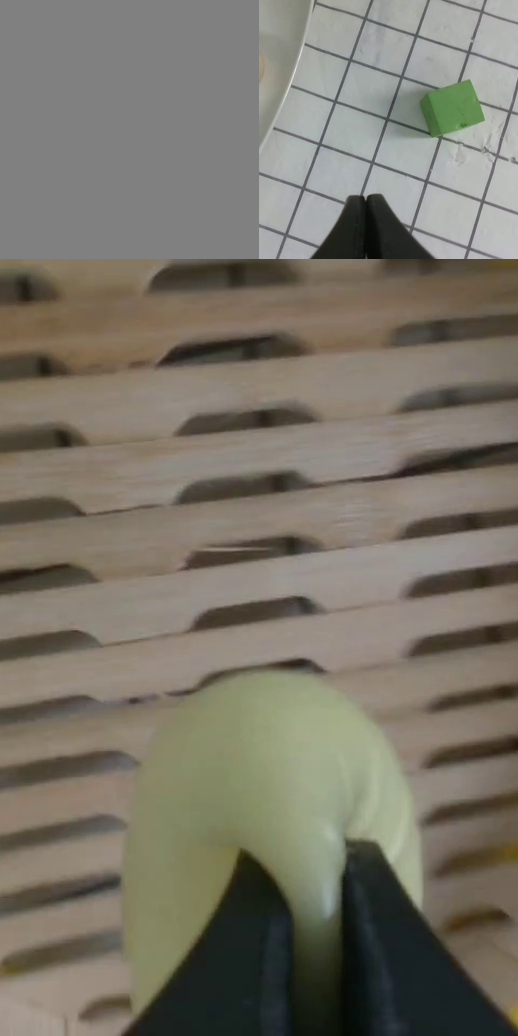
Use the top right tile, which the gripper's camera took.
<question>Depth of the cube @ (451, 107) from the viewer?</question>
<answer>It's about 10 inches away.</answer>
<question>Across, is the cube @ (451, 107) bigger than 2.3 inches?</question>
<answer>no</answer>
